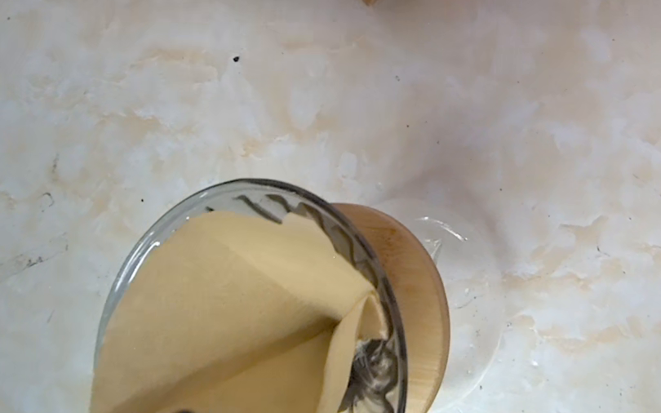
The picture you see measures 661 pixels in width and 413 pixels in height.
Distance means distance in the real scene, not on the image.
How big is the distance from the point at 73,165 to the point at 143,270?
0.300m

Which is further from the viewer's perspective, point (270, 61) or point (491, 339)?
point (270, 61)

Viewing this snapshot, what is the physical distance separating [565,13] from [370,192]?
16.7 cm

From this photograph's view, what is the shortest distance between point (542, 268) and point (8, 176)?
0.412m

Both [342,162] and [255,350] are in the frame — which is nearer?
[255,350]

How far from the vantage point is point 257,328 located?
9.46 inches

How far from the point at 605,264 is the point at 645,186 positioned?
0.162 feet

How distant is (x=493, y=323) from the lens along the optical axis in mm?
330

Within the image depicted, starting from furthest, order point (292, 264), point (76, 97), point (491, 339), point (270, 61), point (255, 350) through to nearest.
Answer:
1. point (76, 97)
2. point (270, 61)
3. point (491, 339)
4. point (255, 350)
5. point (292, 264)

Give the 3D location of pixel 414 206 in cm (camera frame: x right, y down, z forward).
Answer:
(5.6, -0.1, 35.4)

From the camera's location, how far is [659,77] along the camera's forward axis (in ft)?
0.940

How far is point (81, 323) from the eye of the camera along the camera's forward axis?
1.521 feet

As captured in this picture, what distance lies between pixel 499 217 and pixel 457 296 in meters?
0.052

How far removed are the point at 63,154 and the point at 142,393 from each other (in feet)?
1.022

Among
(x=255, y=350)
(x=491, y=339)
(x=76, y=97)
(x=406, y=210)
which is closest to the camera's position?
(x=255, y=350)

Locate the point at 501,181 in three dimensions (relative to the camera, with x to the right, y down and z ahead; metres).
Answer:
(0.106, -0.014, 0.329)

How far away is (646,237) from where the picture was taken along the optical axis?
290mm

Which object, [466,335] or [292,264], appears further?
[466,335]

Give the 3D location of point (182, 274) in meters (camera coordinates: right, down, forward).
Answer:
(-0.047, 0.020, 0.213)

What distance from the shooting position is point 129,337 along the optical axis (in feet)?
0.698

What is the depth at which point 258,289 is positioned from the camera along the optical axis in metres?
0.232

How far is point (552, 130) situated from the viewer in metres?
0.315

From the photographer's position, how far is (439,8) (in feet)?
1.150
